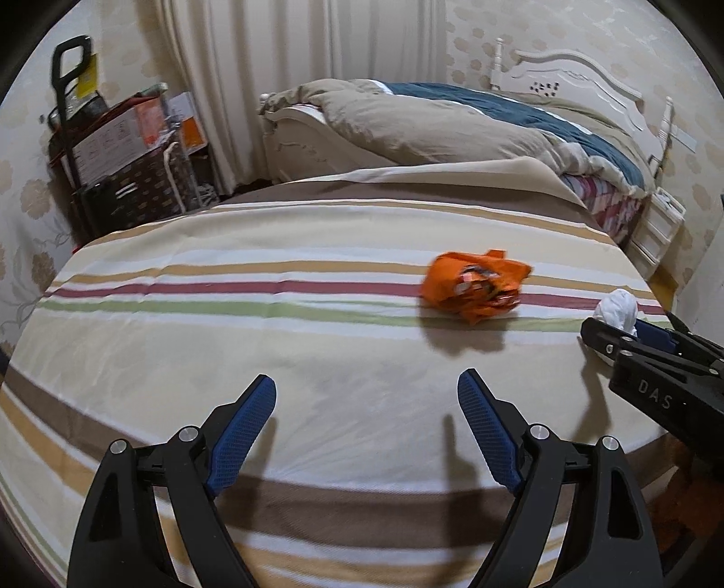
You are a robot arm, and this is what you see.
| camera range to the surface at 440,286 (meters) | 0.144 |
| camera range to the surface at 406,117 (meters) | 0.400 |
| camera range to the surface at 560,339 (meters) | 0.148 |
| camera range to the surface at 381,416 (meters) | 0.124 |
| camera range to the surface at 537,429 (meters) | 0.069 |
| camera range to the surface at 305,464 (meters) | 0.108 |
